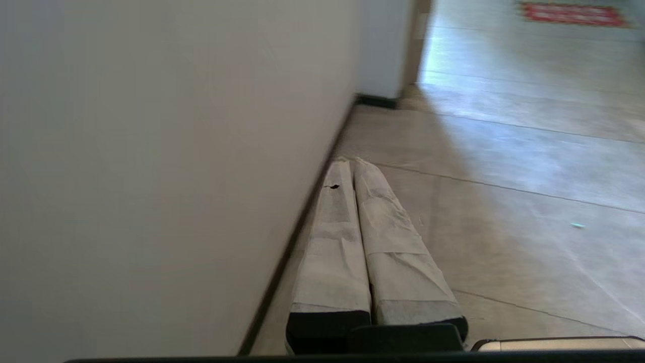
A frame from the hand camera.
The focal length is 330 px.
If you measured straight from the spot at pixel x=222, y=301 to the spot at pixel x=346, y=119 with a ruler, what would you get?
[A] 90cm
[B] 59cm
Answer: [A]
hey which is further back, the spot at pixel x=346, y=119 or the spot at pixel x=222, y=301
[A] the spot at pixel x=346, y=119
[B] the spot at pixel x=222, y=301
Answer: [A]
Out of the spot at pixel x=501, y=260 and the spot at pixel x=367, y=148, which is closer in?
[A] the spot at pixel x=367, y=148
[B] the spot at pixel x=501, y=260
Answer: [B]
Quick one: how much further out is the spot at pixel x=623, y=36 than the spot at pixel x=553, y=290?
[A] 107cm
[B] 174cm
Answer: [A]
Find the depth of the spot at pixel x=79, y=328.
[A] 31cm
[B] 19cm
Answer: [A]
